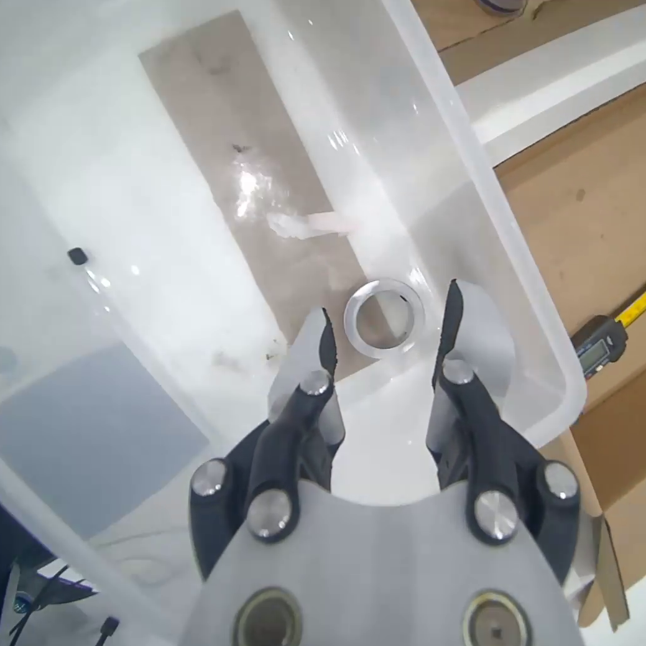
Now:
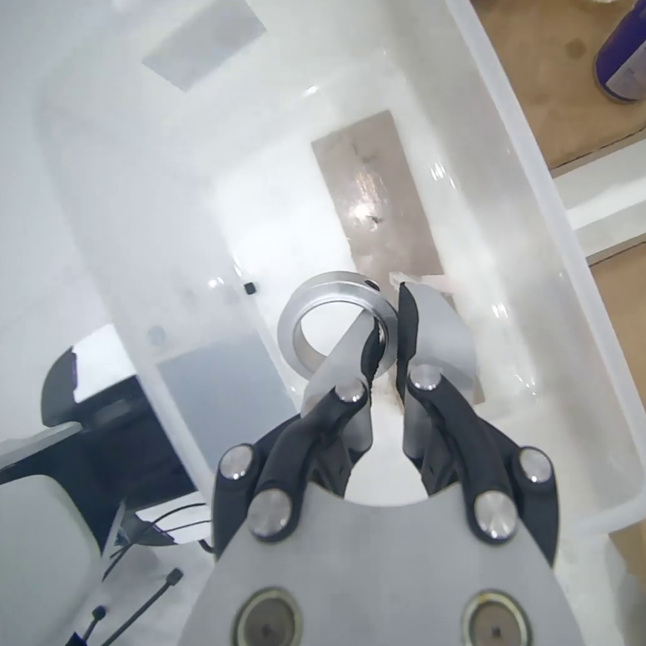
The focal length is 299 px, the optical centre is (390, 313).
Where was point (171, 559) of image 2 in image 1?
[99, 610]
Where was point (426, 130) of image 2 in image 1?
[289, 36]
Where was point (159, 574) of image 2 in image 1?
[91, 628]
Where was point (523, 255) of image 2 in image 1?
[416, 183]
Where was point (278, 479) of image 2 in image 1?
on the gripper
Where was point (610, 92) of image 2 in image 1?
[489, 4]
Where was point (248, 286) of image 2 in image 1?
[74, 254]
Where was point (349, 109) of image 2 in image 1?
[186, 10]
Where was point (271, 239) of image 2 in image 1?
[98, 186]
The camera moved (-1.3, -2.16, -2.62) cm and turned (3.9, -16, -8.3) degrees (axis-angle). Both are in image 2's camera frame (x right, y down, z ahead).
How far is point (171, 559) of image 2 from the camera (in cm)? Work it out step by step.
In image 1: (99, 610)
Lens distortion: too large to triangulate
Depth by eye ≈ 112.1 cm
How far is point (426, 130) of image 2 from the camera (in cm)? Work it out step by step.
In image 1: (289, 36)
Lens distortion: too large to triangulate
Depth by eye ≈ 19.6 cm
